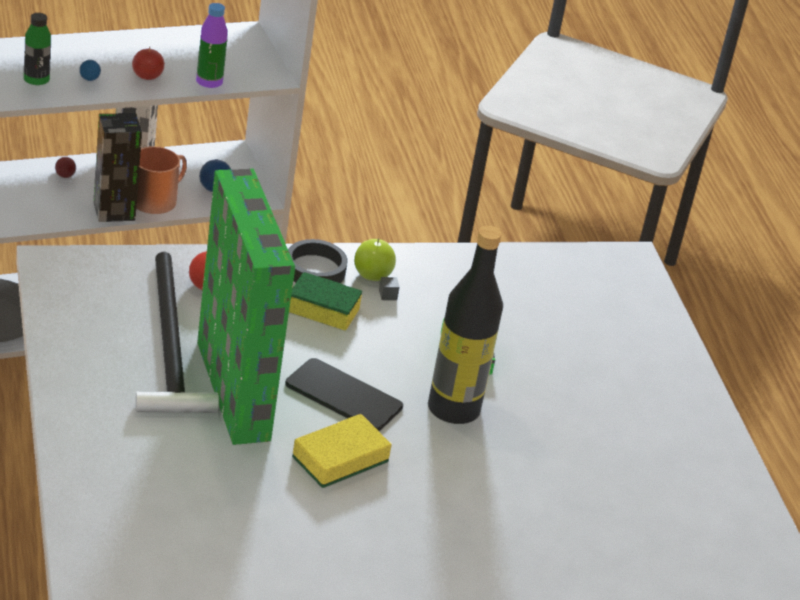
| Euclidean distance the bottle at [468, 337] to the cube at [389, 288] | 0.3 meters |
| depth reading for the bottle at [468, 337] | 2.7 meters |
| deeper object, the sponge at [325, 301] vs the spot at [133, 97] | the spot at [133, 97] |
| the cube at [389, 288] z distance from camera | 3.0 meters |
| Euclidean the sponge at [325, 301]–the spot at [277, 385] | 0.3 meters |
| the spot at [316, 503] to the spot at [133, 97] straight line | 1.3 meters |
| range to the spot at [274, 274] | 2.5 meters |
